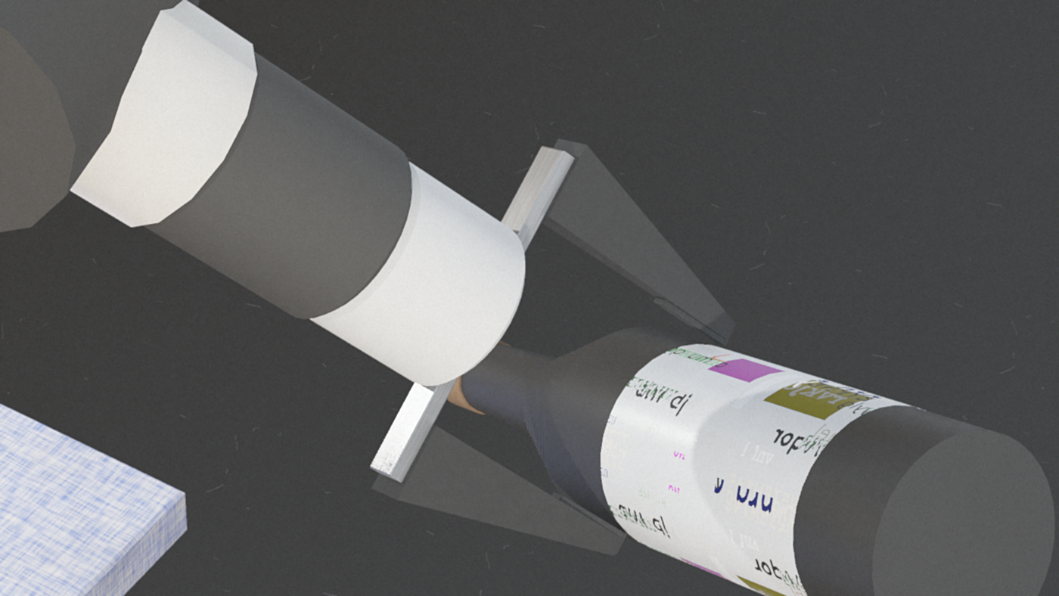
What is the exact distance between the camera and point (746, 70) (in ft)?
9.74

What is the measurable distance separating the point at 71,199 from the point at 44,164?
196.3 cm

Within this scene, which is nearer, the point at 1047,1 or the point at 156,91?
the point at 156,91

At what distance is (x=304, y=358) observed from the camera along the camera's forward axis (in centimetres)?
262.3

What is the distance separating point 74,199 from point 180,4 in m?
1.92

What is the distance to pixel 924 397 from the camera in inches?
103.13

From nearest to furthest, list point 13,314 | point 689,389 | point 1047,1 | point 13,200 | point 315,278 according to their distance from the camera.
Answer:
point 13,200 → point 315,278 → point 689,389 → point 13,314 → point 1047,1

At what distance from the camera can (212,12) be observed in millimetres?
3005

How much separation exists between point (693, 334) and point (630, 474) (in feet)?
5.48

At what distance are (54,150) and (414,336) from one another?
0.16m

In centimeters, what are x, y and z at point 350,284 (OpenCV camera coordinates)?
(-5.7, -0.4, 92.0)

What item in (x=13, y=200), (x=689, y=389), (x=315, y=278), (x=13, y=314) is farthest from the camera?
(x=13, y=314)

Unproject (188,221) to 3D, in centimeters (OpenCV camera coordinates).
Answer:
(-10.5, -2.4, 89.4)

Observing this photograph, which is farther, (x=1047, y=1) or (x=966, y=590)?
(x=1047, y=1)

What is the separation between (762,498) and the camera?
0.94 m

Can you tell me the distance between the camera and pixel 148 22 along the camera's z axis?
863 mm

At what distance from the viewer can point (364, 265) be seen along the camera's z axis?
0.92 meters

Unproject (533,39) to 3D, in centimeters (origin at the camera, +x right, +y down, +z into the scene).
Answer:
(0.4, -26.7, 299.3)

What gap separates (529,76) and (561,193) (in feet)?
6.48

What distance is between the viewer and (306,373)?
2609 mm

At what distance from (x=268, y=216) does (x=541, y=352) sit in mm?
1749

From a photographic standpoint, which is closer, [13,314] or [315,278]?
[315,278]

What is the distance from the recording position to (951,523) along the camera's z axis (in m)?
0.91
